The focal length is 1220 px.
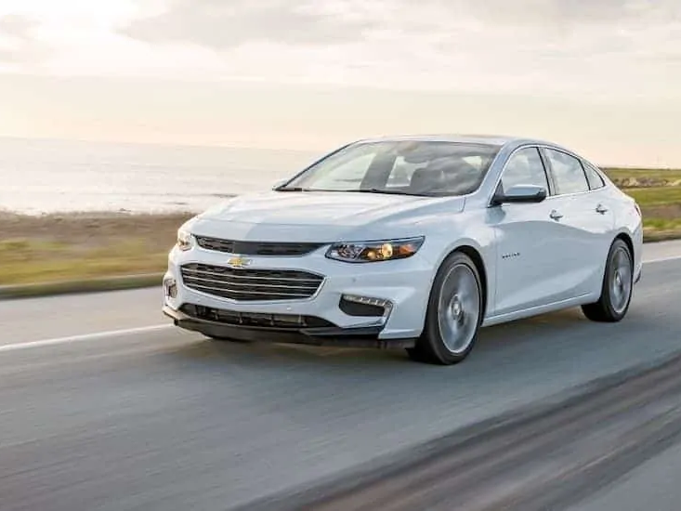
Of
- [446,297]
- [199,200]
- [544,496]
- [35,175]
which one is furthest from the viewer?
[35,175]

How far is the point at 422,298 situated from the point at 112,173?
7229cm

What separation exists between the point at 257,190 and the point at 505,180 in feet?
6.04

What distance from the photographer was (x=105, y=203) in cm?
3505

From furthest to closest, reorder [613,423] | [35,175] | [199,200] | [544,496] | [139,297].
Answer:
[35,175] > [199,200] > [139,297] > [613,423] > [544,496]

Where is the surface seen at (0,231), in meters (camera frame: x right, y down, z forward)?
(-6.07, -0.42, 21.93)

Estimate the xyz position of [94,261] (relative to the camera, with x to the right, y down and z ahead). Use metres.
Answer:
(-3.18, 0.08, 15.84)

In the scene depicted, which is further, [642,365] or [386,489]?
[642,365]

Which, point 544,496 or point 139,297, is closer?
point 544,496

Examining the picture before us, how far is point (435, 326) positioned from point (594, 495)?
9.67 feet

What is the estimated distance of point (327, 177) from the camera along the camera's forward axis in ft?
30.3

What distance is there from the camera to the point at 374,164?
29.8 ft

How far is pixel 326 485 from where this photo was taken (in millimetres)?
5020

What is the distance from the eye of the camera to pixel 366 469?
5.30 metres

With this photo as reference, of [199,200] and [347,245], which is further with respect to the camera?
[199,200]

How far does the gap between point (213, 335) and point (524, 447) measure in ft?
8.72

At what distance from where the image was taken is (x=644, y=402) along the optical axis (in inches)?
279

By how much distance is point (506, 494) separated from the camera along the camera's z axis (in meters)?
4.95

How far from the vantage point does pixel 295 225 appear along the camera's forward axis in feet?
24.9

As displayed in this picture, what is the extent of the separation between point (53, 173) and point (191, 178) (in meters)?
8.27

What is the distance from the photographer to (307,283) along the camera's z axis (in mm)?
7409

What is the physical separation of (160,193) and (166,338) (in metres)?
44.9

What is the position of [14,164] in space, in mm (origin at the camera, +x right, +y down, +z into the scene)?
(-21156, -5881, 79667)
